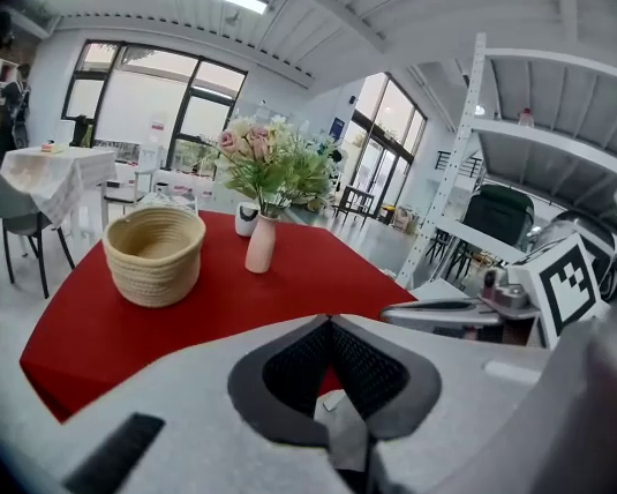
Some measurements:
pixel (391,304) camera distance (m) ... 0.419
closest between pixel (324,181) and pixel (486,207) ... pixel (324,181)
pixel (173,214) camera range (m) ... 0.328
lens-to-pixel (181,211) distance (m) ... 0.333
